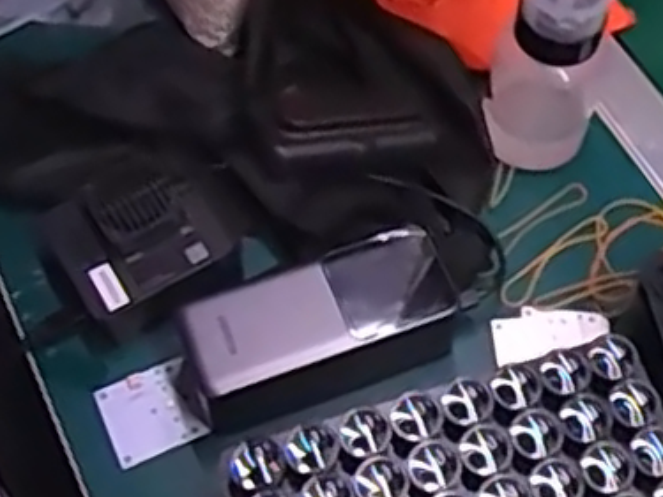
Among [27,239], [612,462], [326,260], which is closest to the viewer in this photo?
[612,462]

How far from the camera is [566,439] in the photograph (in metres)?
0.449

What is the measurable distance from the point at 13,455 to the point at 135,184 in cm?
17.9

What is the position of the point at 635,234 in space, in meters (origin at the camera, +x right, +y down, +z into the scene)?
(0.171, -0.008, 0.577)

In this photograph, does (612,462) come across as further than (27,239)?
No

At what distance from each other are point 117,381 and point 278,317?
91 millimetres

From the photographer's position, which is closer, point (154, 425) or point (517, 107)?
point (154, 425)

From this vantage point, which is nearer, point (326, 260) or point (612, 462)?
point (612, 462)

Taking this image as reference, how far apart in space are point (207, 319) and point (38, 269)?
117 mm

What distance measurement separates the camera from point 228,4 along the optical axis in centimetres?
62.0

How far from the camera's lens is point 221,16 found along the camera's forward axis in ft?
2.039

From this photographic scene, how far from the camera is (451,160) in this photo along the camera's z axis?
1.903ft

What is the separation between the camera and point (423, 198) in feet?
1.868

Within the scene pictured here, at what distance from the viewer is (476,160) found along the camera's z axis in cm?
58.9

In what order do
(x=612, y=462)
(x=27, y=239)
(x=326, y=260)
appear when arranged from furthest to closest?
(x=27, y=239), (x=326, y=260), (x=612, y=462)

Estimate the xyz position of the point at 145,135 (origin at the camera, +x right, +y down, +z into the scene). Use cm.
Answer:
(-9.8, -6.1, 57.8)

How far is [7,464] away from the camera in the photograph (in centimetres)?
62.6

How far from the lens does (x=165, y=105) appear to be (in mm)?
581

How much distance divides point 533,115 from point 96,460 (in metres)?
0.294

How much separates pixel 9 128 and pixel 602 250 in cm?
32.8

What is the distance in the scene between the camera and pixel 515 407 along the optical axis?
1.499ft

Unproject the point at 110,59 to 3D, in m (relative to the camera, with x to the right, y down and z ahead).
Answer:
(-0.120, -0.104, 0.596)

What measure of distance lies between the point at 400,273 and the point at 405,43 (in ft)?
0.581
